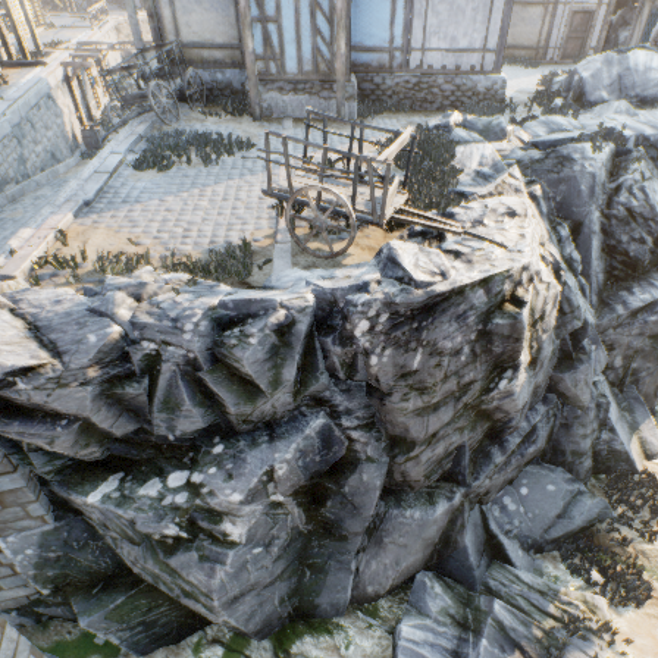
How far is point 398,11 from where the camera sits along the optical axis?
15.5m

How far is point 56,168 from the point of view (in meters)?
19.6

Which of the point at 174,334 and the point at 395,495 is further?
the point at 395,495

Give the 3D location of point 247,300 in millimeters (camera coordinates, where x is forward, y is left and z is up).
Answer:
(6685, 1113, 357)

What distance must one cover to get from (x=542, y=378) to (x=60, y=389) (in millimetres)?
9035

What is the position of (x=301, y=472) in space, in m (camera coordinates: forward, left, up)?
(7.39, 0.43, -2.33)

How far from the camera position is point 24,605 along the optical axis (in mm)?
8928

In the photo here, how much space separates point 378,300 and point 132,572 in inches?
262

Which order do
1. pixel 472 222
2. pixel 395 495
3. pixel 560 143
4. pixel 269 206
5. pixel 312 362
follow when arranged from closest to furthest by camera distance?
1. pixel 312 362
2. pixel 472 222
3. pixel 395 495
4. pixel 269 206
5. pixel 560 143

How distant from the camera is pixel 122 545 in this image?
7539 mm

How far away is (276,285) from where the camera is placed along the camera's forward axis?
23.6 ft

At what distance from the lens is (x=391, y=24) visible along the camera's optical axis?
15.7m

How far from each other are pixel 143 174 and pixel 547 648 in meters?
13.7

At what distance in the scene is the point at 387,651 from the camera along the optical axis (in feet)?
28.7

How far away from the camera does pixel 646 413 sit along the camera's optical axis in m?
13.7

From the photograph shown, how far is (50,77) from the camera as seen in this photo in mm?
21368

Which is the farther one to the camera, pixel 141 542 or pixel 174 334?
pixel 141 542

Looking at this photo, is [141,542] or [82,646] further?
[82,646]

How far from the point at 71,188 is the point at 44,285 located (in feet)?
13.5

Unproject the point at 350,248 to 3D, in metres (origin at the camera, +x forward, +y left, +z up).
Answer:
(8.33, -0.39, 1.34)

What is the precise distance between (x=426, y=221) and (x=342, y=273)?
1.76m

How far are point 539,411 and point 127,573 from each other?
9260 millimetres

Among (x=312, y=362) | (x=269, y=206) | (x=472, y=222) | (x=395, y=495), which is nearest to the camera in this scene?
(x=312, y=362)
